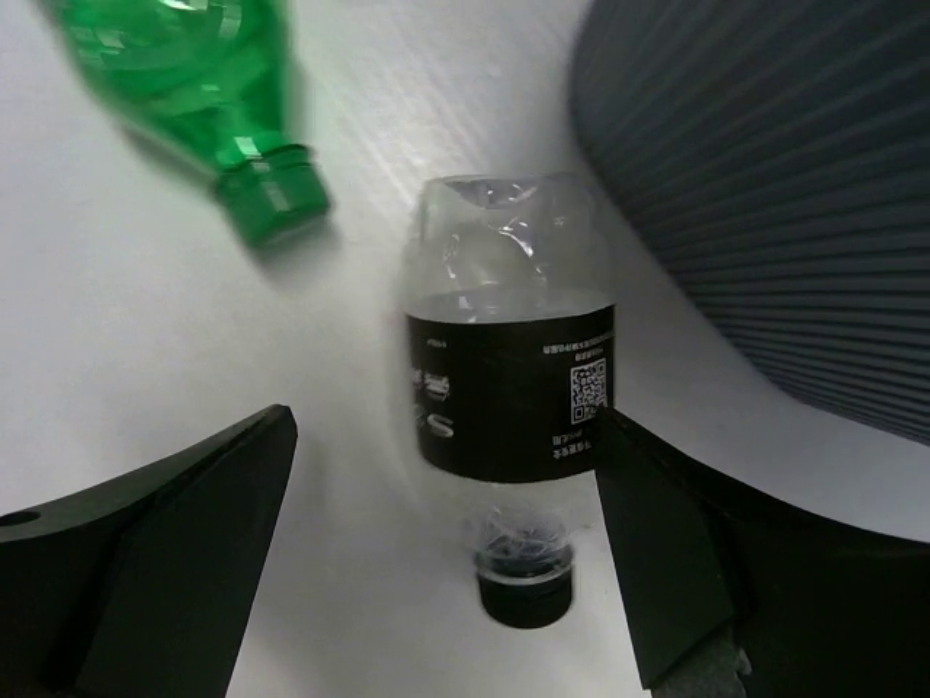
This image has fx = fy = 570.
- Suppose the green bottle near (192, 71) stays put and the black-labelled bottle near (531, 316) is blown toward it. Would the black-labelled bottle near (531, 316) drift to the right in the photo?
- no
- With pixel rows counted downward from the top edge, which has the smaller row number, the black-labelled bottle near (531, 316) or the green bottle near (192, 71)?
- the green bottle
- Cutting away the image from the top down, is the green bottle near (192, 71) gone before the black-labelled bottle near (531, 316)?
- yes
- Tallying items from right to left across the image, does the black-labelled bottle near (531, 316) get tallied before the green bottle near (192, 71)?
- yes
